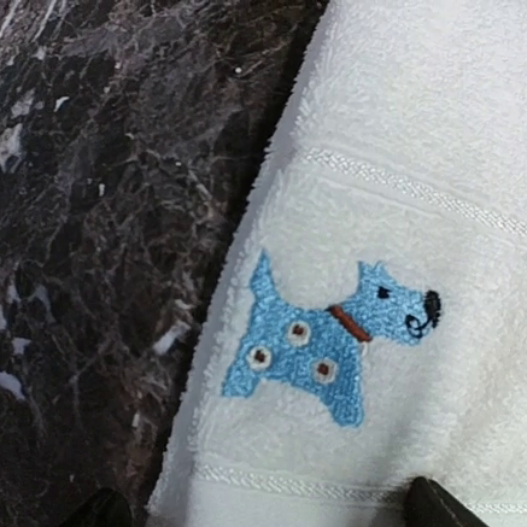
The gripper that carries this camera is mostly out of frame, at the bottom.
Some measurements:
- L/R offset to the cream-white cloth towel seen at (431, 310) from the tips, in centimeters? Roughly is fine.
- Something like 4 cm to the right.
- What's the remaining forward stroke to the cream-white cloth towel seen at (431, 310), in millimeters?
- 15 mm ahead.
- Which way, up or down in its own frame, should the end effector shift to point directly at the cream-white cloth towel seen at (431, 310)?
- Move up.
